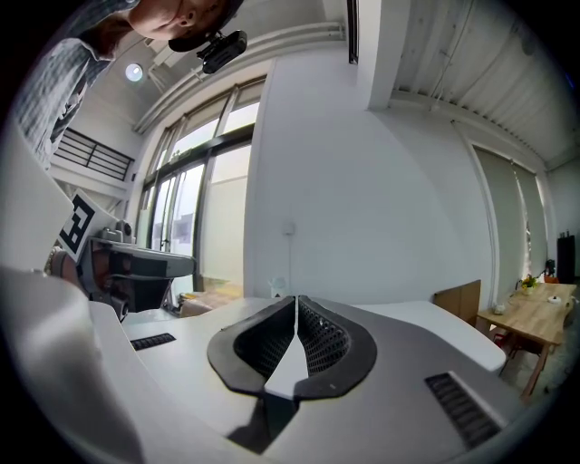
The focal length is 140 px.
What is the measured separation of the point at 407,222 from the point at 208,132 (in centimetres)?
298.6

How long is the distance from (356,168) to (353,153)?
0.135m

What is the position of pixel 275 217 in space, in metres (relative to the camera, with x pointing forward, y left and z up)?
(1.029, 0.148, 0.103)

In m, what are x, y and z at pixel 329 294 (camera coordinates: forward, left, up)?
(0.862, -0.235, -0.429)

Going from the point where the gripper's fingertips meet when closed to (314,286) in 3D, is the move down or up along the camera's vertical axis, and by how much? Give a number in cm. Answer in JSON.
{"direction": "down", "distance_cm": 33.2}

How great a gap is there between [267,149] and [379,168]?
3.143 ft

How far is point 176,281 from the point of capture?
5.304 feet

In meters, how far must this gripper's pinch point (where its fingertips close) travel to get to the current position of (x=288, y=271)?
0.878

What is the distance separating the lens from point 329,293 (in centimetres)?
86.3

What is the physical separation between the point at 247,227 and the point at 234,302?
21.91 inches

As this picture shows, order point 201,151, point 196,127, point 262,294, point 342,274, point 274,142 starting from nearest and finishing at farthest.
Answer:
point 342,274
point 262,294
point 274,142
point 201,151
point 196,127

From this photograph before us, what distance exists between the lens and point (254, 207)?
1066 millimetres

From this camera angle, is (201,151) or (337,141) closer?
(337,141)

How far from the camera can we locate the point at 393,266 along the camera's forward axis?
78.2cm

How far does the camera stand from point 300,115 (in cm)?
111.2

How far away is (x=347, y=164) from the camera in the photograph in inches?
37.21

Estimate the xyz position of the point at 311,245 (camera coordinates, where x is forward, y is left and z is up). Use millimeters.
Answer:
(938, -115, -101)

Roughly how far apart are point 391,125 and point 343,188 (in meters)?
0.811

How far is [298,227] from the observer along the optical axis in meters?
0.976

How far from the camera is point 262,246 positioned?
40.23 inches

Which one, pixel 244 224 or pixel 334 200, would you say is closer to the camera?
pixel 334 200

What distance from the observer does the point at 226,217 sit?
1531mm

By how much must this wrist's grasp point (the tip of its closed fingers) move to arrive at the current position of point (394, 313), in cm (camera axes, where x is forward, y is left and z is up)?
(41.7, -49.8, -35.3)

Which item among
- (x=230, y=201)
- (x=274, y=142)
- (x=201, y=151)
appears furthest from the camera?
(x=201, y=151)

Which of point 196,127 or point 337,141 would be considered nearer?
point 337,141

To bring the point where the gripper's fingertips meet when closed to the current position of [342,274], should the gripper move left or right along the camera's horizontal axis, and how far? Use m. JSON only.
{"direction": "right", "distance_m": 0.322}

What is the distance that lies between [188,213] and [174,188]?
77.3 centimetres
